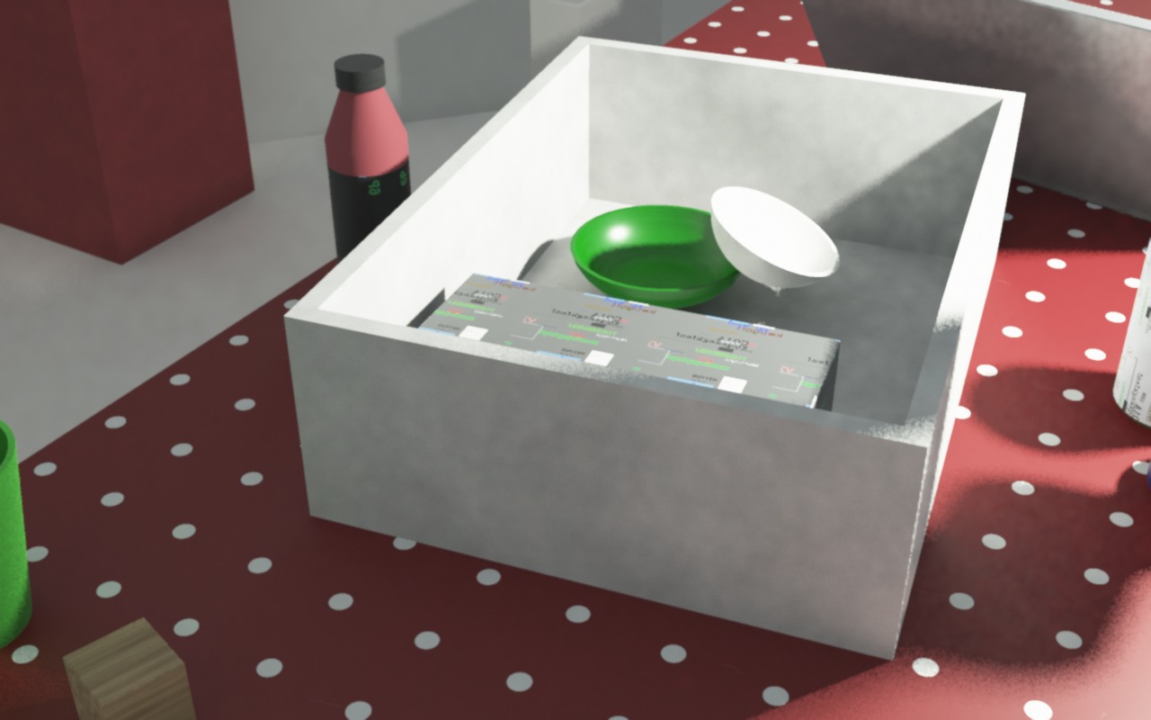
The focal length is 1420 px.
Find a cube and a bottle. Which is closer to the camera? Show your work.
Cube: pixel (129, 678), depth ~ 58.5 cm
Bottle: pixel (364, 152), depth ~ 84.9 cm
Comparison: 58.5 < 84.9
Closer: cube
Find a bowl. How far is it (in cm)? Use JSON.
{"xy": [654, 256], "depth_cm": 94.8}
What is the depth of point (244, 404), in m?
0.82
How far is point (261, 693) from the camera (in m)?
0.63
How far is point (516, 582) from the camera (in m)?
0.69
